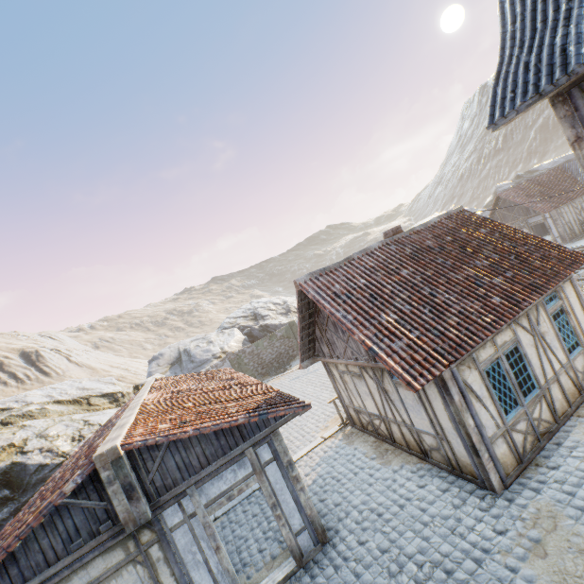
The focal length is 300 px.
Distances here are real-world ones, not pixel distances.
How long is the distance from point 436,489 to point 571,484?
262cm

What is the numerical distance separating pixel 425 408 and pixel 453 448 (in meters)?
1.03

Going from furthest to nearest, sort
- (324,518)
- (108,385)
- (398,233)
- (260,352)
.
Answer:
(260,352) → (108,385) → (398,233) → (324,518)

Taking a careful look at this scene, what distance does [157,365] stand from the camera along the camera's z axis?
93.0 feet

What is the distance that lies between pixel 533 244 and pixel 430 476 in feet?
25.4

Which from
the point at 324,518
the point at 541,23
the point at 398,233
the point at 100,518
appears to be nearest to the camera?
the point at 541,23

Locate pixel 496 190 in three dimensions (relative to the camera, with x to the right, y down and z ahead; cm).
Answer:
(3037, -1512, 4505)

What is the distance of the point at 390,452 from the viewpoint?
945 cm

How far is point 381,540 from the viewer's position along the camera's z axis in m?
6.76

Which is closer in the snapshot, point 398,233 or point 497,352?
point 497,352

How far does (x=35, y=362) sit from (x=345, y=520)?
160 ft

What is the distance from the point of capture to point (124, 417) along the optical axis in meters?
8.54

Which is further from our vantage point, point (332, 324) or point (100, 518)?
point (332, 324)

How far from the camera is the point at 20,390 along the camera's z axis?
35.5 meters

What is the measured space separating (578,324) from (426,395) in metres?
5.12

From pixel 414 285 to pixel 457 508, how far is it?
206 inches

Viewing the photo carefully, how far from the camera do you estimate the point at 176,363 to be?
28.5 metres

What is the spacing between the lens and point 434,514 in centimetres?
679

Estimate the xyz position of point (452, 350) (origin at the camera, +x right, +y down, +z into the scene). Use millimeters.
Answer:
(3578, 1294, 6806)

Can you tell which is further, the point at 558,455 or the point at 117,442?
the point at 558,455

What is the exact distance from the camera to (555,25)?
193 inches

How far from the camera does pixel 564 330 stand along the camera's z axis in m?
8.25

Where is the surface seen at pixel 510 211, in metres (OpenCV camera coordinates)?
(19.57, -7.25, 27.18)
